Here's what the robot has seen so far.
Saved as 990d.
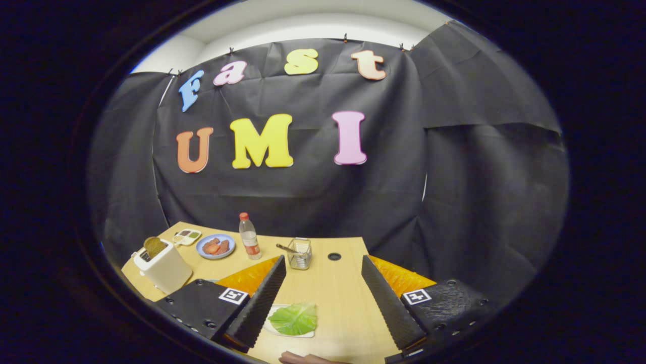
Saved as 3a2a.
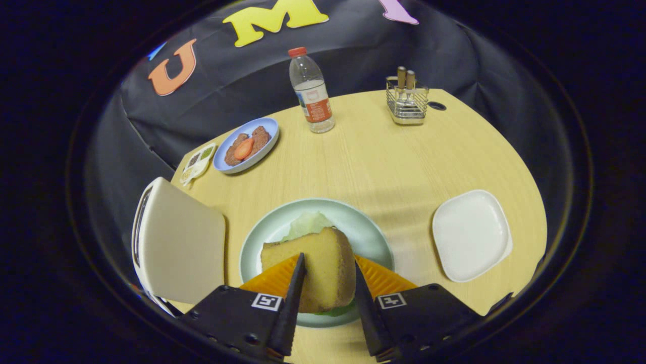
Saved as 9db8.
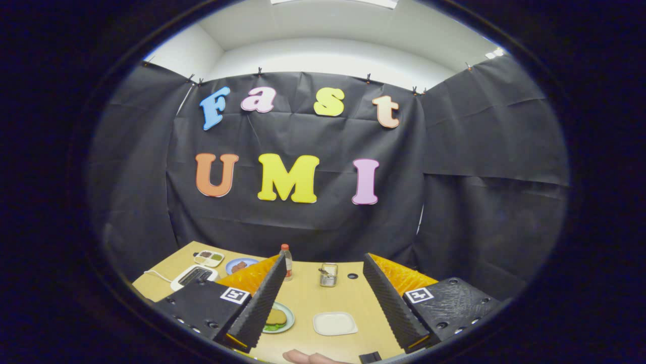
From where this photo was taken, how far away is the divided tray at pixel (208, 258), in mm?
606 mm
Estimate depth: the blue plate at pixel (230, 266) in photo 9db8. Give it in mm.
619 mm
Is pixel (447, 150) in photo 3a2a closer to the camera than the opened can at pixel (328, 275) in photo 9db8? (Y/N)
Y
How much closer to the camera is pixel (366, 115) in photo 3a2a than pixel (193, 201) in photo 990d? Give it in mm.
412 mm
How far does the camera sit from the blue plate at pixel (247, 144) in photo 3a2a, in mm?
364 mm
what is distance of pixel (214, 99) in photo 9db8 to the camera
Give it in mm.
812 mm
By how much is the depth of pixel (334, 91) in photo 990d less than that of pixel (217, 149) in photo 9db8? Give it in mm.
115 mm
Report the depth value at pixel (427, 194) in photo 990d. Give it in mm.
789 mm
